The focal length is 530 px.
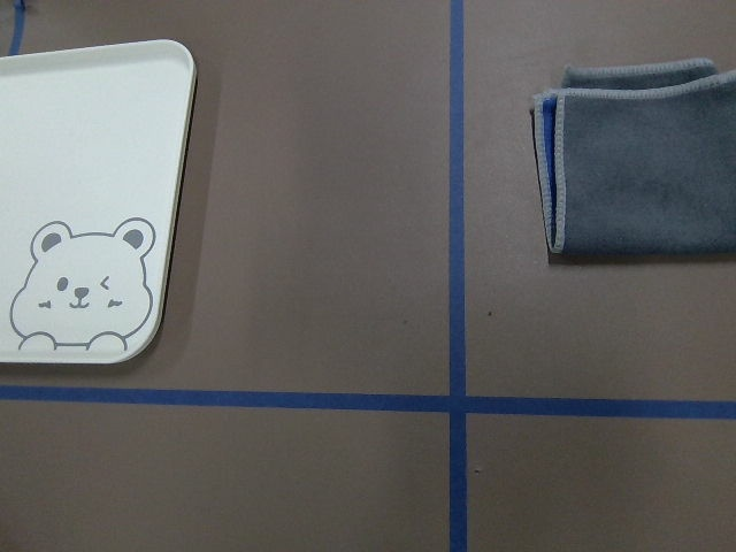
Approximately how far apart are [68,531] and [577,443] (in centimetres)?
32.7

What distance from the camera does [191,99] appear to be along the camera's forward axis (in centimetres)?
42.2

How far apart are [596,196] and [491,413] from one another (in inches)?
5.99

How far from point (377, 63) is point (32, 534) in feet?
1.340

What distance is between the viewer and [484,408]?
1.062 feet

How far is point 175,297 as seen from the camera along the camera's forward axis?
1.249 ft

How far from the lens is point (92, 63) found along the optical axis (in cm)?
45.4

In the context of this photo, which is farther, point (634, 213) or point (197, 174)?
point (197, 174)

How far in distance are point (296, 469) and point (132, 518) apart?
0.367ft

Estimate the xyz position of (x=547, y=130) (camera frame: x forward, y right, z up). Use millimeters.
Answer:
(361, 121, 98)

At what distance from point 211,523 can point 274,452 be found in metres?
0.058

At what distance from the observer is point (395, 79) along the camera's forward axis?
1.317 feet

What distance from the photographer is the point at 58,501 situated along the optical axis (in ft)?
1.154

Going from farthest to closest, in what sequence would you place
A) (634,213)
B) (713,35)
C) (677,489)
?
1. (713,35)
2. (634,213)
3. (677,489)

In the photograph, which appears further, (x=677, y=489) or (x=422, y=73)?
(x=422, y=73)

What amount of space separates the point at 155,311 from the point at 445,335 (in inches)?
7.82

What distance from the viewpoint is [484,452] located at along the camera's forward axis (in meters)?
0.317

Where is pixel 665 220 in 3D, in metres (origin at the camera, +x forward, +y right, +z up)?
(0.330, 0.184, 0.034)

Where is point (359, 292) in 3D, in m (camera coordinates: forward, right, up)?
(0.359, -0.007, -0.012)

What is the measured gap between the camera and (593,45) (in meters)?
0.381

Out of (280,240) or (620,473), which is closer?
(620,473)

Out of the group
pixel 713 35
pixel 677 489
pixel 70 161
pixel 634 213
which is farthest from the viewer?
pixel 70 161

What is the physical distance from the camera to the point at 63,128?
1.444ft
